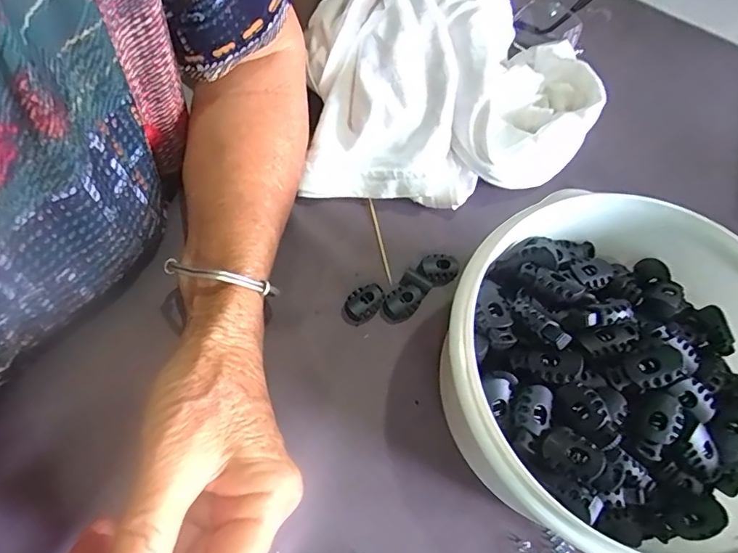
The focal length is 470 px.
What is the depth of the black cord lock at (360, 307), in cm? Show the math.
Edges: (379, 285), (346, 322)
Real size: about 2.9 cm
Size in the image = sqrt((379 - 346)^2 + (322 - 285)^2) = 50 px
Distance from the camera = focal length * real size / size in the image = 470 * 2.9 / 50 = 27.3 cm
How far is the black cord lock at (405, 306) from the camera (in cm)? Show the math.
Edges: (384, 319), (419, 288)
Real size: about 2.7 cm
Size in the image = sqrt((419 - 384)^2 + (319 - 288)^2) = 47 px
Distance from the camera = focal length * real size / size in the image = 470 * 2.7 / 47 = 27.0 cm
